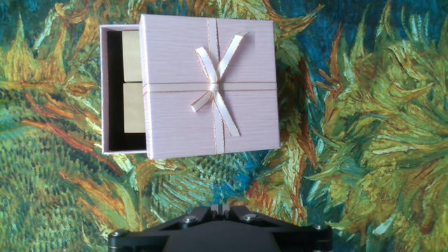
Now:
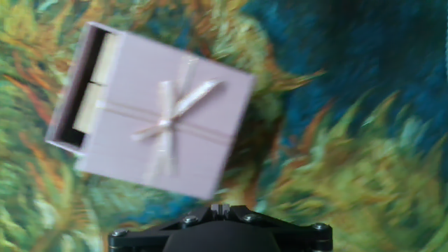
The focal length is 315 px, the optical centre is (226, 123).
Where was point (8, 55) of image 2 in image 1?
[20, 99]
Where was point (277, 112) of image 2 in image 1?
[298, 55]
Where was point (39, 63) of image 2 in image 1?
[54, 95]
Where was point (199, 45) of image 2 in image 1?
hidden
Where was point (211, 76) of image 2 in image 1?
[236, 31]
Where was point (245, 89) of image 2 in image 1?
[270, 33]
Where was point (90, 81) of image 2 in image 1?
[124, 82]
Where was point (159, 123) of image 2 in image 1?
[209, 88]
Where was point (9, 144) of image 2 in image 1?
[51, 188]
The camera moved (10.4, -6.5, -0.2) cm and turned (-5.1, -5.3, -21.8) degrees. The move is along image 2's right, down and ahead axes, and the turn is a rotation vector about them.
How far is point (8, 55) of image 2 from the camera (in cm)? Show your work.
Same point in image 1: (20, 99)
Lens distortion: small
With the camera's turn undone = (20, 99) rotated by (5.1, 5.3, 21.8) degrees = (83, 6)
Parallax in x = 83 - 8 = 75 px
Pixels from centre = 83 - 226 = -143 px
Depth = (focal length * move right - pixels from centre * move ahead) / parallax = (315 * 10.4 - (-143) * (-0.2)) / 75 = (3276 - 28.6) / 75 = 3247.4 / 75 = 43.3 cm
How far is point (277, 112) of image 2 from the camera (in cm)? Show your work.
Same point in image 1: (298, 55)
Lens distortion: small
With the camera's turn undone = (298, 55) rotated by (5.1, 5.3, 21.8) degrees = (357, 62)
Parallax in x = 357 - 277 = 80 px
Pixels from centre = 357 - 226 = 131 px
Depth = (focal length * move right - pixels from centre * move ahead) / parallax = (315 * 10.4 - 131 * (-0.2)) / 80 = (3276 - (-26.2)) / 80 = 3302.2 / 80 = 41.3 cm
